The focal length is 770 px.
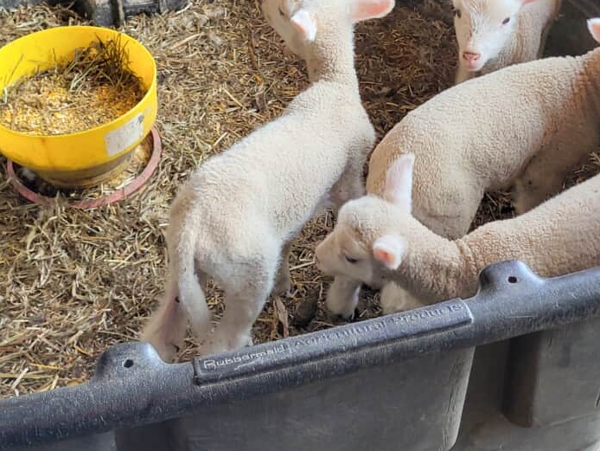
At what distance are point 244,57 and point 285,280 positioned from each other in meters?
1.29

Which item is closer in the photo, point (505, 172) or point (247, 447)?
point (247, 447)

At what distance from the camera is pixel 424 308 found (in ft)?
4.25

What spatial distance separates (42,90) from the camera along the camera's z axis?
2848mm

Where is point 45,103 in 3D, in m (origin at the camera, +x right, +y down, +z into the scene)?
(-0.91, -0.43, 2.80)

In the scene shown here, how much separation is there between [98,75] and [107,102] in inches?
6.0

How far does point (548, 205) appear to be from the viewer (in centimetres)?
196

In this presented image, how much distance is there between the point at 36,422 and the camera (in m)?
1.18

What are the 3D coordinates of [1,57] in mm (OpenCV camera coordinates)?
(-1051, -590, 2780)

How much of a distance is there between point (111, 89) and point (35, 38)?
1.08 feet

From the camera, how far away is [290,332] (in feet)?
7.94

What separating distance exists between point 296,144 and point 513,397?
927 millimetres

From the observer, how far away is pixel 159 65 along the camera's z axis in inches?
130

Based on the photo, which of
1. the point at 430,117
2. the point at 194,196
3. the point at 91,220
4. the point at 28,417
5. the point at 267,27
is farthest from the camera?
the point at 267,27

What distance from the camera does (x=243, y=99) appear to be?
3.18 m

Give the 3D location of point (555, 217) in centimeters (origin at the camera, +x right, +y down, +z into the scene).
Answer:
(64, -2, 190)

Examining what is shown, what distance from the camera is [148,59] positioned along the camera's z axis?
2747 millimetres

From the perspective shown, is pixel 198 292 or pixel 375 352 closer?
pixel 375 352

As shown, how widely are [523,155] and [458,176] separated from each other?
0.97 ft

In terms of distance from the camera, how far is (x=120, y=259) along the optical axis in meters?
2.59

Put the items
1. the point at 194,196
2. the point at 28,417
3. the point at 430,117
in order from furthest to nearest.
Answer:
1. the point at 430,117
2. the point at 194,196
3. the point at 28,417

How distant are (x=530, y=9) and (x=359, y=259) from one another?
4.65 feet

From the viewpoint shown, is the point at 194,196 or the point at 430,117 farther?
the point at 430,117
